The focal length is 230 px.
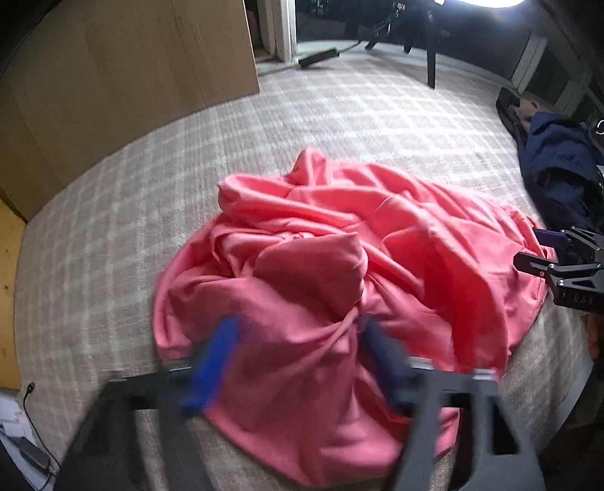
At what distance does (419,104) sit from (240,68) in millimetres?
227

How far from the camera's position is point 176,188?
0.597 feet

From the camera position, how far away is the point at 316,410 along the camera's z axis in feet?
0.332

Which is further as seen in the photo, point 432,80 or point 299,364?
point 432,80

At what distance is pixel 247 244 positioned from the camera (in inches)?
5.06

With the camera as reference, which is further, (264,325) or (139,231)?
(139,231)

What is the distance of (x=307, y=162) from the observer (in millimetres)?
169

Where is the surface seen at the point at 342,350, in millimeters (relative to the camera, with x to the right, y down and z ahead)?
(19, 43, 102)

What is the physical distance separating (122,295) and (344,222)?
0.600 feet

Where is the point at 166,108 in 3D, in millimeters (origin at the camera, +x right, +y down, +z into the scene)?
(-174, -192, 218)

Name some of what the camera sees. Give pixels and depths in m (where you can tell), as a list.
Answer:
- power strip (317,59): 0.261 m
- crumpled pink garment (340,264)
- plaid cover (359,113): 0.210 m
- wooden board (113,83)

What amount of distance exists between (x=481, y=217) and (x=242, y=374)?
0.696 feet

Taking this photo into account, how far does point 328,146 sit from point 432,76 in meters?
0.269

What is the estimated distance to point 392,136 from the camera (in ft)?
0.644

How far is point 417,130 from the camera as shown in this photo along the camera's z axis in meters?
0.201

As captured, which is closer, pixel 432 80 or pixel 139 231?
pixel 139 231

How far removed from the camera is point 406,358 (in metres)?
0.067

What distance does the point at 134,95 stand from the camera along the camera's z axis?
0.592 feet
